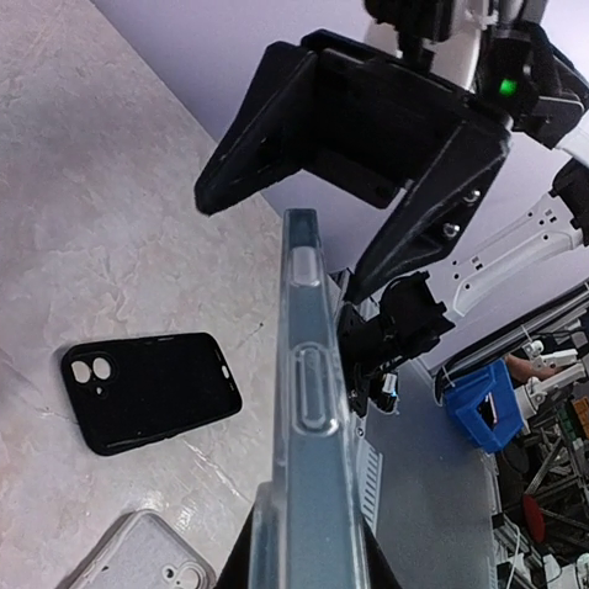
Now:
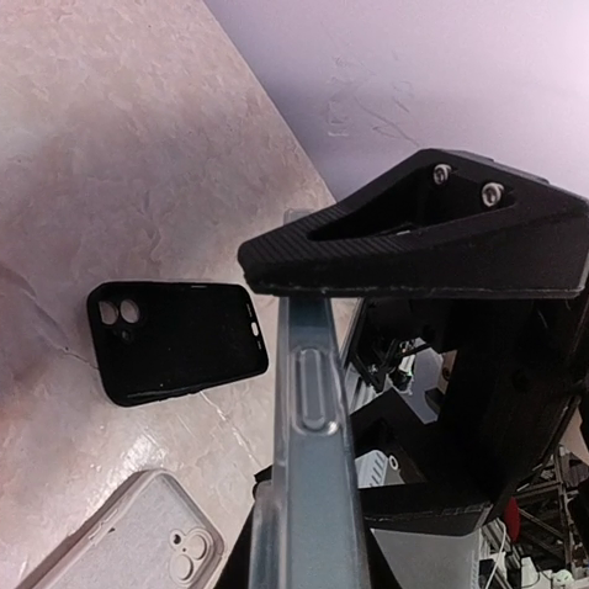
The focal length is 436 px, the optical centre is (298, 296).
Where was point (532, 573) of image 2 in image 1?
[556, 569]
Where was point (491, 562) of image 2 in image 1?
[508, 565]
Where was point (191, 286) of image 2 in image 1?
[158, 339]
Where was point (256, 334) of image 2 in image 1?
[227, 376]
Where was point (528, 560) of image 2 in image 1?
[549, 556]
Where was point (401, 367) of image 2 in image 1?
[384, 389]
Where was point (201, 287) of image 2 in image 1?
[168, 339]
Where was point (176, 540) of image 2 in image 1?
[169, 574]
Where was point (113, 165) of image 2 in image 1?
[73, 236]
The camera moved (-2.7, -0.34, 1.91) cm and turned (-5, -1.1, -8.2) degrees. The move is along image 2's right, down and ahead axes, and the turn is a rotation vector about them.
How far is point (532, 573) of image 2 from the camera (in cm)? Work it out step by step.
Same point in image 1: (556, 569)
Lens distortion: too large to triangulate
Depth: about 77.3 cm
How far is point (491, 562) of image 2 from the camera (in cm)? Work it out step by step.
Same point in image 1: (508, 565)
Lens distortion: too large to triangulate
Depth: about 62.9 cm
